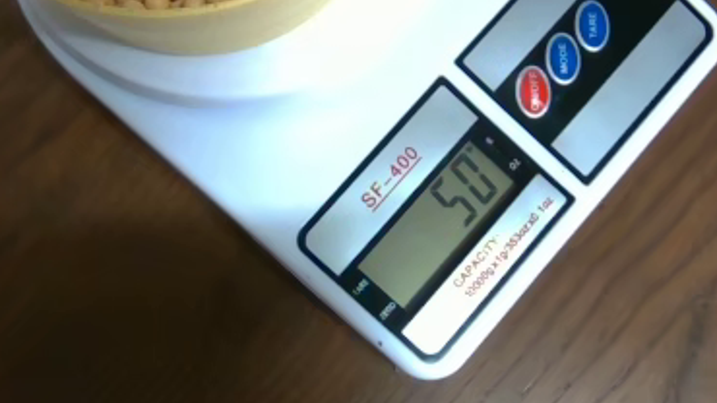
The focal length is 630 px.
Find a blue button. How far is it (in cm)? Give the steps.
Position in the image: (593, 28)
Endpoints: (592, 0), (592, 51)
Size in the image = 51 − 0 = 51 px
Actual size ≈ 1.6 cm
Depth = focal length × actual size / size in the image = 630 × 1.6 / 51 = 19.8 cm
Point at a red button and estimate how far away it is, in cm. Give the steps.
Position in the image: (533, 80)
Endpoints: (533, 66), (533, 117)
Size in the image = 117 − 66 = 51 px
Actual size ≈ 1.5 cm
Depth = focal length × actual size / size in the image = 630 × 1.5 / 51 = 18.5 cm
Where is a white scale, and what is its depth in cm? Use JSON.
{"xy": [411, 142], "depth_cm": 18.2}
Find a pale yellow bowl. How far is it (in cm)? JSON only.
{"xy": [223, 28], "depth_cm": 15.0}
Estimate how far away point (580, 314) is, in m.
0.191
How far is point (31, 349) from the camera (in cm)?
18.7
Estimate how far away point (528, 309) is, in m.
0.191
